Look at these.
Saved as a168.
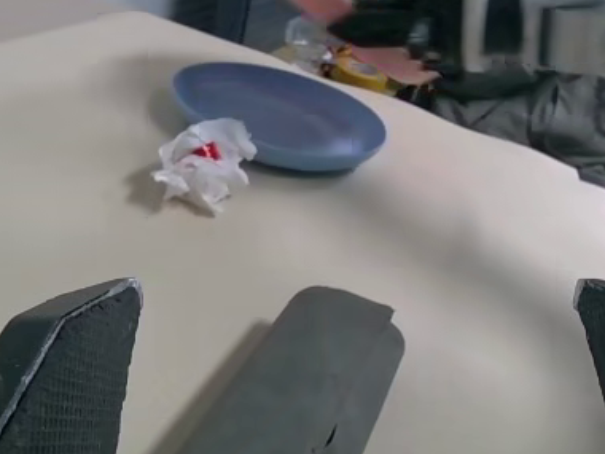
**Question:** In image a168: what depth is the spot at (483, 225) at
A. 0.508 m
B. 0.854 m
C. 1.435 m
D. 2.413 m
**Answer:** A

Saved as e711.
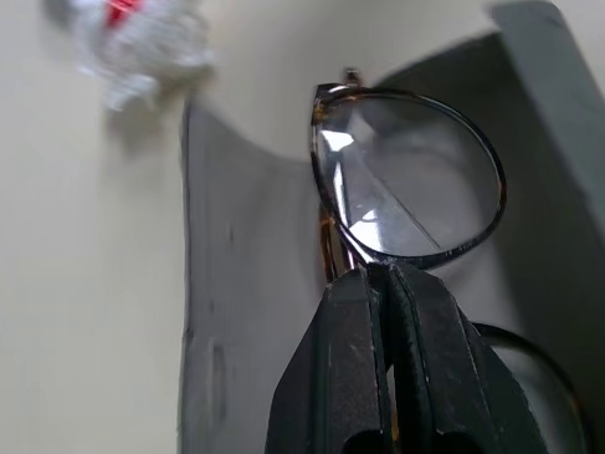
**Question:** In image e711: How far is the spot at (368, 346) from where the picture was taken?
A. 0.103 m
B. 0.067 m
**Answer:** B

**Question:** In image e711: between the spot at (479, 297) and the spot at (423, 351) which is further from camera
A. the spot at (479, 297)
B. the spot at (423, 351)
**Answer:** A

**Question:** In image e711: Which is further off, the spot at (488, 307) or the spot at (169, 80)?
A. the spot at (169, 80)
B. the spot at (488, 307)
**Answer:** A

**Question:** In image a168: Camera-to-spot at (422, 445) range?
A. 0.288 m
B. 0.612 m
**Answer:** A

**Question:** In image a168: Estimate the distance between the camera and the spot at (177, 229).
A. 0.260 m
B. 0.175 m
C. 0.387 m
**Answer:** C

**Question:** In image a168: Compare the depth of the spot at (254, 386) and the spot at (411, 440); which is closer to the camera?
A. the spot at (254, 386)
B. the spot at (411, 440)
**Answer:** A

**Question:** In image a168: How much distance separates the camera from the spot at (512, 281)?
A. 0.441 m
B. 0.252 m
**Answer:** A

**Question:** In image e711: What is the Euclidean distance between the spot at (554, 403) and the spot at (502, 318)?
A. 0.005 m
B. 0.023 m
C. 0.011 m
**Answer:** B

